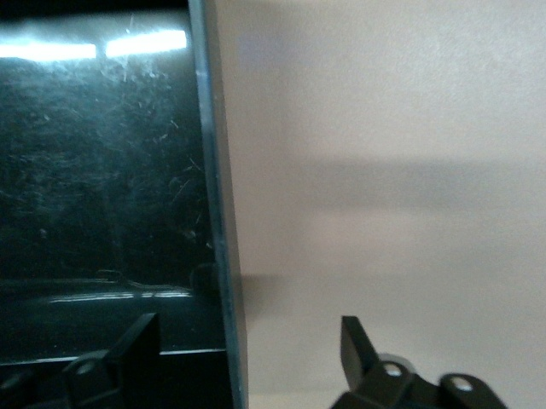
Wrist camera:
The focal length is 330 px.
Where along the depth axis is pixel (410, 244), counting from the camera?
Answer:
Maybe 20.9 cm.
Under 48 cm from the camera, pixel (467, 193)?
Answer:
yes
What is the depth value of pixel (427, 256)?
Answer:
About 21.2 cm.
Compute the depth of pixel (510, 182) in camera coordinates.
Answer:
Approximately 20.0 cm.
